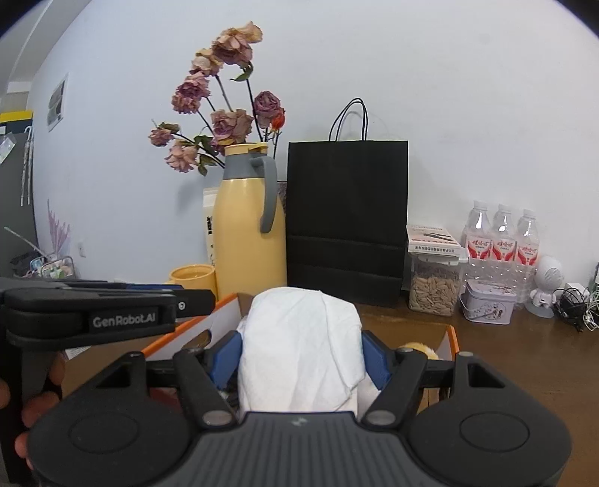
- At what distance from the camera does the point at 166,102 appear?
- 749 mm
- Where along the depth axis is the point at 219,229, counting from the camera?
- 479 mm
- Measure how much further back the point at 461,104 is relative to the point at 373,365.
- 350 mm
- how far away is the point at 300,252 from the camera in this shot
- 597 mm
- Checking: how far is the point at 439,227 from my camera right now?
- 571 mm
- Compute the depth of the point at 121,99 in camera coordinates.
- 826 mm
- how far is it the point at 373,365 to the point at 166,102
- 1012 mm
